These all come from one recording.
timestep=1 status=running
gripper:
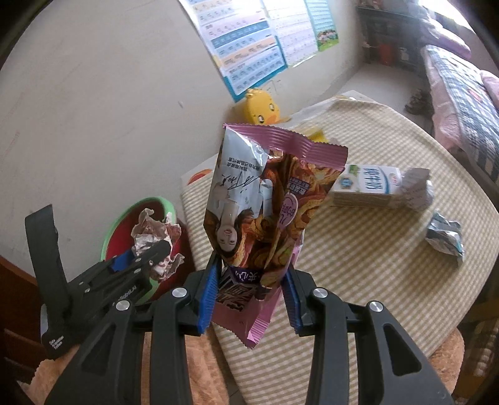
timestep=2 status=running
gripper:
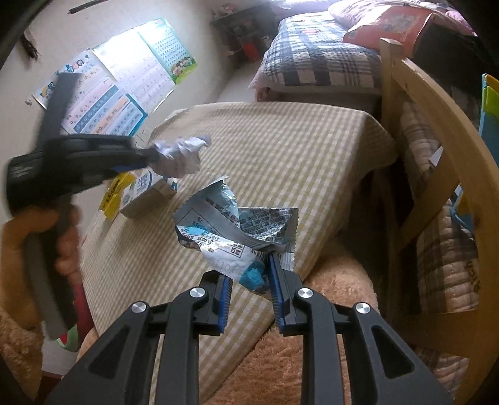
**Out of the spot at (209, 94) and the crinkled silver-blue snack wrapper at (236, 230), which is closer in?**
the crinkled silver-blue snack wrapper at (236, 230)

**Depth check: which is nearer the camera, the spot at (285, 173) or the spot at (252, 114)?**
the spot at (285, 173)

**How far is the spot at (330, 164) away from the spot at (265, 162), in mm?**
82 mm

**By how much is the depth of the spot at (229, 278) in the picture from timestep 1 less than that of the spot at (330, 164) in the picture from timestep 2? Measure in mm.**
90 mm

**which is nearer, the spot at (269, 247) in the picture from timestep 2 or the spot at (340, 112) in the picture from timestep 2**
the spot at (269, 247) in the picture from timestep 2

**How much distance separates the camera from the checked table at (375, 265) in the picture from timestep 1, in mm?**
203 mm

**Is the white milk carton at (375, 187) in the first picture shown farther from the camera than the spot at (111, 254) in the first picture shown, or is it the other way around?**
the spot at (111, 254) in the first picture shown

